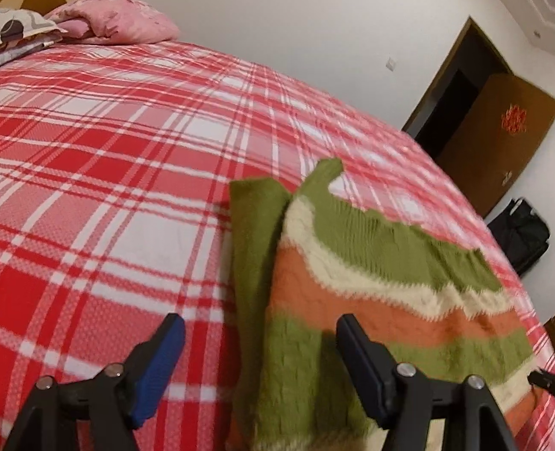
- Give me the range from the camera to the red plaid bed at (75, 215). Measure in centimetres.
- 12.4 centimetres
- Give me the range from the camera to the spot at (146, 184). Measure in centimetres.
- 17.1 centimetres
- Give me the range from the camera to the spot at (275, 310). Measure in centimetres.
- 10.6 centimetres
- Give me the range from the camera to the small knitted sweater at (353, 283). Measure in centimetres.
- 16.9 centimetres
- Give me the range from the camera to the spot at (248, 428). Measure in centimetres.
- 7.6 centimetres
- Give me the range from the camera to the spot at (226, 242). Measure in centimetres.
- 16.4 centimetres
